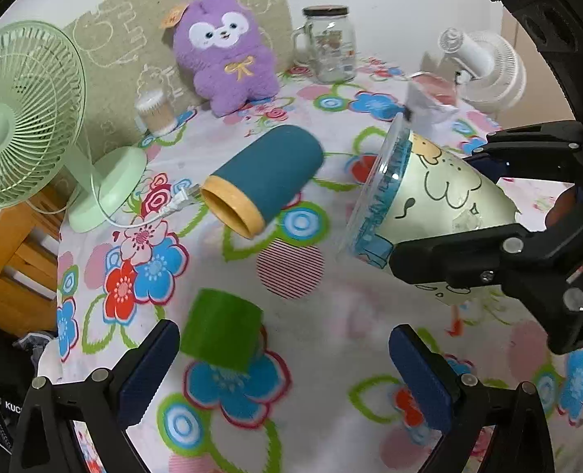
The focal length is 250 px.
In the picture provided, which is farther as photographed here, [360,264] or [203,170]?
[203,170]

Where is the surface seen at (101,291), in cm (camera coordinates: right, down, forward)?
(-21.2, 5.8, 21.8)

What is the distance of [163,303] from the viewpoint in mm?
200

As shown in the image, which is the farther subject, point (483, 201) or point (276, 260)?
point (276, 260)

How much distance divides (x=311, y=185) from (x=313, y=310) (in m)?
0.122

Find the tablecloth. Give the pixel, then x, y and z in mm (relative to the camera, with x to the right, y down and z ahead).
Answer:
(320, 358), at (21, 84, 160)

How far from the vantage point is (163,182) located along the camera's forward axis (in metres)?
0.291

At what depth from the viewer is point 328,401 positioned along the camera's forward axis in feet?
0.466

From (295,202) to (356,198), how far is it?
0.189ft

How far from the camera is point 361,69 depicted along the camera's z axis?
0.395 meters

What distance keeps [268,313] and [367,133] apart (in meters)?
0.232

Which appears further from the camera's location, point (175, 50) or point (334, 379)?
point (175, 50)

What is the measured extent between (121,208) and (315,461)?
0.353 metres

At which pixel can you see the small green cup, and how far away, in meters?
(220,333), 0.135 meters

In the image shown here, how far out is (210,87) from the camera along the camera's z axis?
311 millimetres

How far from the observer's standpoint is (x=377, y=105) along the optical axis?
311 mm

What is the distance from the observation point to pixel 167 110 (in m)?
0.341

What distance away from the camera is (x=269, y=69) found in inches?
12.85

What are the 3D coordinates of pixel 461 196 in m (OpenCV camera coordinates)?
(0.073, -0.018, 0.089)
